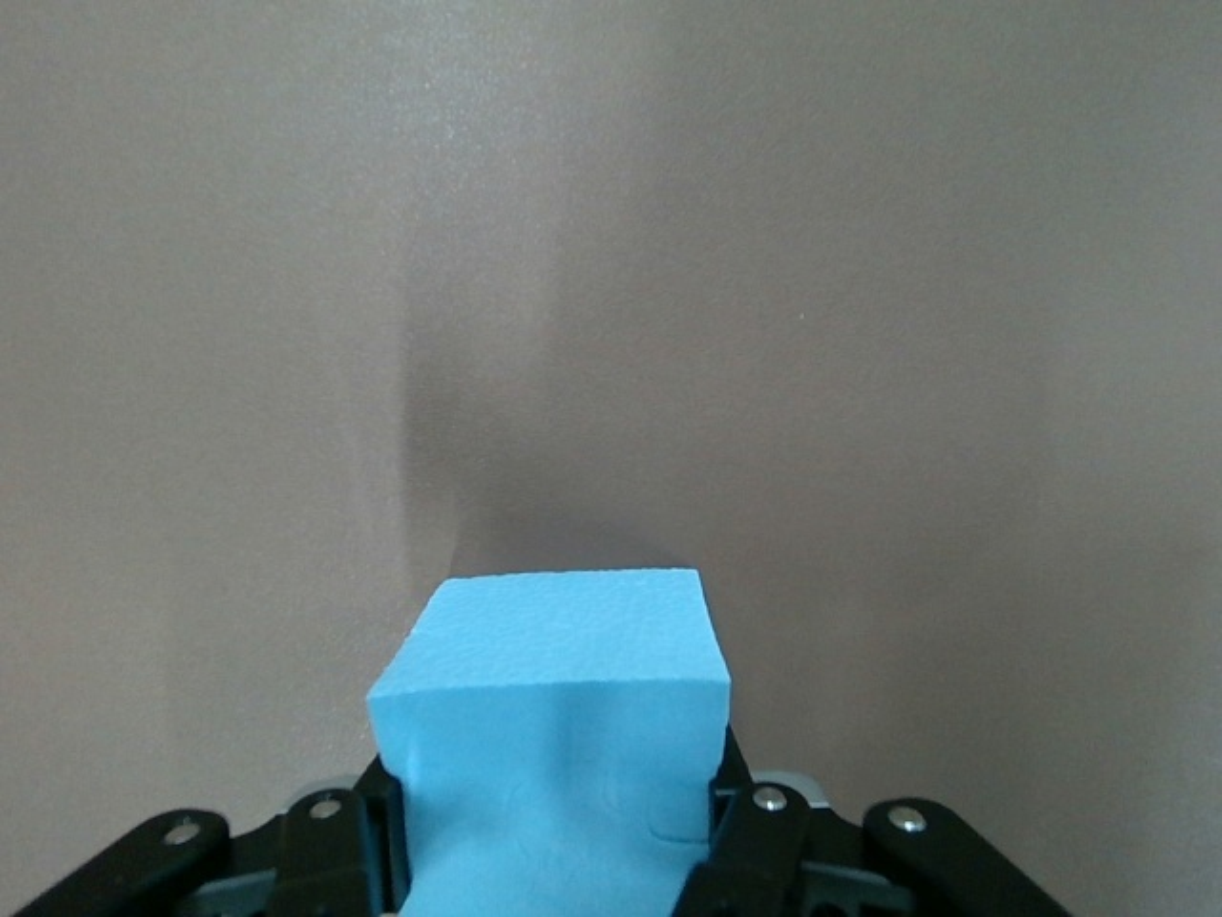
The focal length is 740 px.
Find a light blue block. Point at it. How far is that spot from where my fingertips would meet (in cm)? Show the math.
Where the fingertips would meet: at (567, 730), depth: about 16.4 cm
Light blue block: at (548, 707), depth: about 12.1 cm
Ahead = object depth - fingertip depth = 12.1 - 16.4 = -4.3 cm
Right of the fingertips: about 0.0 cm
Down from the fingertips: about -1.9 cm
Straight-line distance = sqrt(ahead^2 + right^2 + down^2) = sqrt((-4.3)^2 + 0.0^2 + (-1.9)^2) = 4.7 cm
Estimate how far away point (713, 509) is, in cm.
17.6
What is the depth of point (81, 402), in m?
0.17
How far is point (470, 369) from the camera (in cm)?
17.0
